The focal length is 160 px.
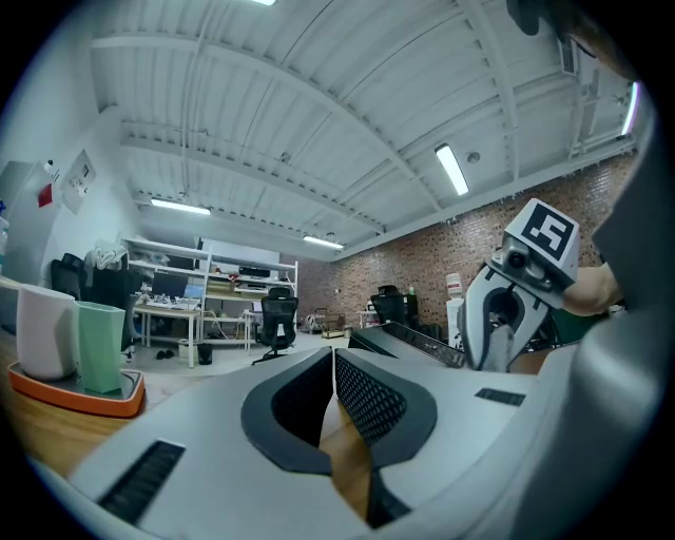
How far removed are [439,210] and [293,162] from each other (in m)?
3.267

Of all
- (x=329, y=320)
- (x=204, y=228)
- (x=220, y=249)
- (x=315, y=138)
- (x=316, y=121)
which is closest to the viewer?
(x=316, y=121)

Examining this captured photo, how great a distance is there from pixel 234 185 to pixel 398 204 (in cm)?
340.3

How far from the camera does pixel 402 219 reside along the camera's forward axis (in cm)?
401.5

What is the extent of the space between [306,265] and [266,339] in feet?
15.601

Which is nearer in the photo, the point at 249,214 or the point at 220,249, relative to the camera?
the point at 249,214

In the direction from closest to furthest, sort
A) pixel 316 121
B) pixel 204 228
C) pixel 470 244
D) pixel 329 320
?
1. pixel 316 121
2. pixel 470 244
3. pixel 204 228
4. pixel 329 320

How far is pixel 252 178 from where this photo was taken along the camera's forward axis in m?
2.174

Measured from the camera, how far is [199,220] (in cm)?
312.0

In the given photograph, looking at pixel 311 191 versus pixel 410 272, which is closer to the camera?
pixel 311 191

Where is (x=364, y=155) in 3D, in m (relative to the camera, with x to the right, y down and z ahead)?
(0.416, -1.733, 2.095)

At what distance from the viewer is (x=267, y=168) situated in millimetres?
2215

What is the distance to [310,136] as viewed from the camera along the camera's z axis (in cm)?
174.9

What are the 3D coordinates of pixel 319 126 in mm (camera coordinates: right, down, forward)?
(-227, -1820, 1602)

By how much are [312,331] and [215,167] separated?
5.071 metres

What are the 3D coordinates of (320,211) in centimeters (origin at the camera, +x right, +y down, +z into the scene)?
(-39.5, -136.1, 358.1)

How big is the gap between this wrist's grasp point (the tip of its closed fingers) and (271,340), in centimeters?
216.8

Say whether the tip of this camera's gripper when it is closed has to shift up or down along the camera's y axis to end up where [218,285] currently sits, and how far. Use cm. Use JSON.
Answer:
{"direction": "down", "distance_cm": 26.0}

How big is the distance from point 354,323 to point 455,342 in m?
3.099

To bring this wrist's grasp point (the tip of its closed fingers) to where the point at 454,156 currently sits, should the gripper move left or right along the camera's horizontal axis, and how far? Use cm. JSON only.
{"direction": "right", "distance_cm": 153.3}

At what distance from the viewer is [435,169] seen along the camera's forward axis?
86.74 inches

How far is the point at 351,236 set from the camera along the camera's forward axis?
16.283 ft

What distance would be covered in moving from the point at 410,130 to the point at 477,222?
2370mm

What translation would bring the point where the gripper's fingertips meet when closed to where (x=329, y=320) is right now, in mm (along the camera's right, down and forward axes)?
(-260, 1674, 5149)

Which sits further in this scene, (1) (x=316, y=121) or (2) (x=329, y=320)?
(2) (x=329, y=320)

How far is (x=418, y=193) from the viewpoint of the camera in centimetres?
291.7

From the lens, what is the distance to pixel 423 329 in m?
3.079
